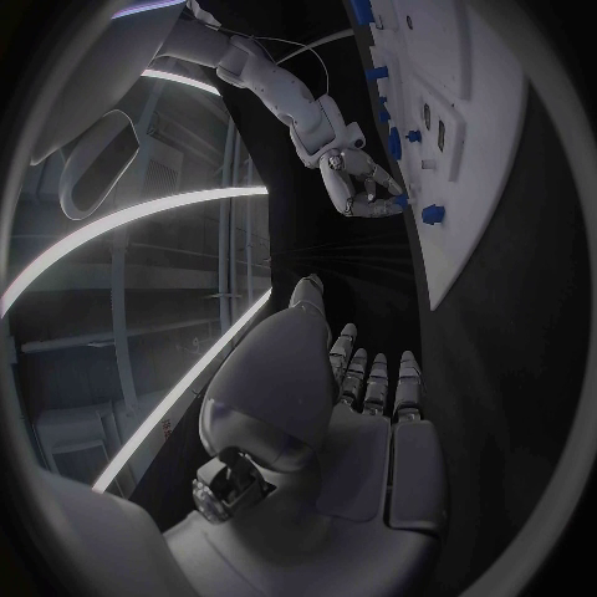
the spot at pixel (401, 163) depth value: 0.24 m.
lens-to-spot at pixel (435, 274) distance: 0.16 m.
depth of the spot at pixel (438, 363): 0.17 m.
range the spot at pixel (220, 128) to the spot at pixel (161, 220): 1.87 m.
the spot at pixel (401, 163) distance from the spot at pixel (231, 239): 2.30 m.
